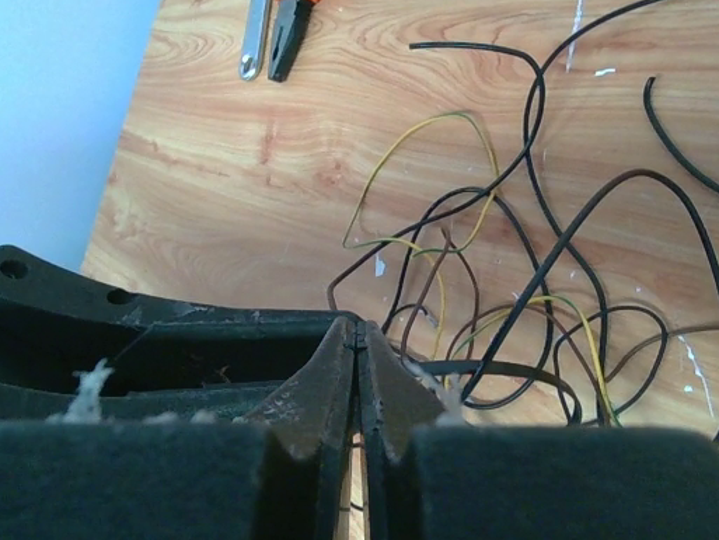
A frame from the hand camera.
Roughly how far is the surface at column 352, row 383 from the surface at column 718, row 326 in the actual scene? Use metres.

0.173 m

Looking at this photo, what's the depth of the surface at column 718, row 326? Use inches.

8.1 in

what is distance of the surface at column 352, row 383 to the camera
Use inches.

4.1 in

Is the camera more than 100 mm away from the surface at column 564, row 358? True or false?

True

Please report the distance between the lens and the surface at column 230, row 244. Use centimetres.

45.4 cm

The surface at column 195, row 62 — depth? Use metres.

0.558 m

